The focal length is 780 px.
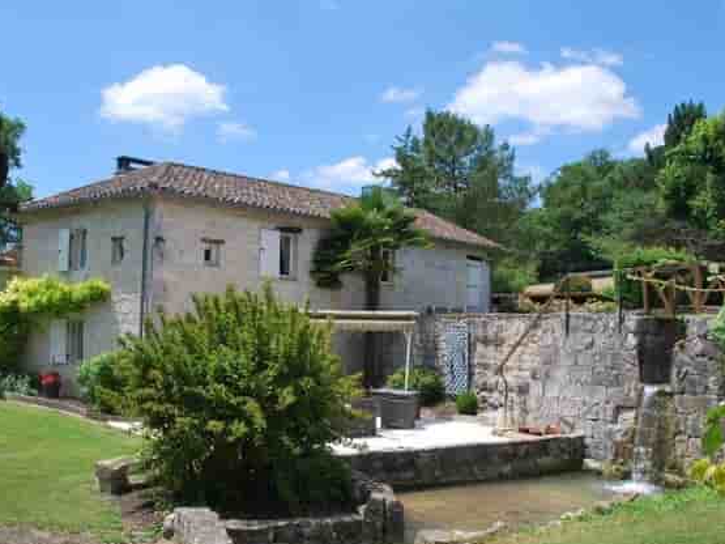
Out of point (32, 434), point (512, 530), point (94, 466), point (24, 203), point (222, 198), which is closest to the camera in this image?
point (512, 530)

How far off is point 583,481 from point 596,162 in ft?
144

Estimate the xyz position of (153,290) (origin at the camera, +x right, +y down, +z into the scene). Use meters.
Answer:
(-4.96, 0.45, 18.50)

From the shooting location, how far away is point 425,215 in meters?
28.6

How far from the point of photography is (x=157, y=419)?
935 centimetres

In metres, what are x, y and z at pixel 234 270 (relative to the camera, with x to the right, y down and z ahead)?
(-3.31, -0.05, 20.12)

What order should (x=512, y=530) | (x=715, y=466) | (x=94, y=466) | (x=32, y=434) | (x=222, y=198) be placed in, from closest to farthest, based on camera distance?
1. (x=715, y=466)
2. (x=512, y=530)
3. (x=94, y=466)
4. (x=32, y=434)
5. (x=222, y=198)

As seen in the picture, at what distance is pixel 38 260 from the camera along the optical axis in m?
22.5

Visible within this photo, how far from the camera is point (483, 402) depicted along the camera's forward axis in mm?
18878

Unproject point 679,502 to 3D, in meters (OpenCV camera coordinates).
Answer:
(3.61, 2.62, 8.85)

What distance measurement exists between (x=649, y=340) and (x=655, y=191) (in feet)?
93.3

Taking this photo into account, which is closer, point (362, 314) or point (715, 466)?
point (715, 466)

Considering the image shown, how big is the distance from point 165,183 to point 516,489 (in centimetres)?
1105

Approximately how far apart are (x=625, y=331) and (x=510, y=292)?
2227 centimetres

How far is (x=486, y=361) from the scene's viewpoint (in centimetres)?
1907

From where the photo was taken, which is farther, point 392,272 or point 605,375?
point 392,272

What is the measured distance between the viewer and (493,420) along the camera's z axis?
1808 cm

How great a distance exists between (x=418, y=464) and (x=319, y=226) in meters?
10.3

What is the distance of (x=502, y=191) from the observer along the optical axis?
47.6m

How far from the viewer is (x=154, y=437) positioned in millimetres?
9685

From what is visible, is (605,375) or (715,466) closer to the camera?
(715,466)

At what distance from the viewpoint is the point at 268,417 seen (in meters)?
9.16

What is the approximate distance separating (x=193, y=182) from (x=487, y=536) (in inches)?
556
